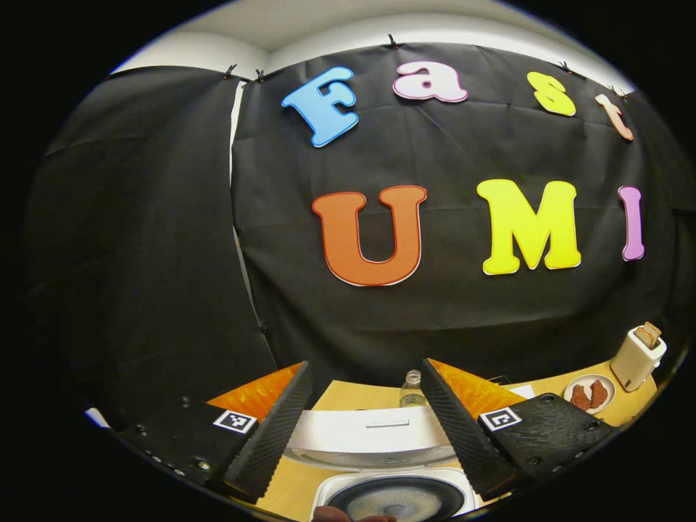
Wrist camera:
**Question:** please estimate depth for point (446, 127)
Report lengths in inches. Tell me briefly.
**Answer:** Close to 19 inches.

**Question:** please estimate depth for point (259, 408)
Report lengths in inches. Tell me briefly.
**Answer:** Close to 3 inches.

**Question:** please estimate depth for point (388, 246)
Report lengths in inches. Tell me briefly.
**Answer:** Close to 24 inches.

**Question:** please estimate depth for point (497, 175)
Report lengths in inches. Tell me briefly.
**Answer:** Close to 19 inches.

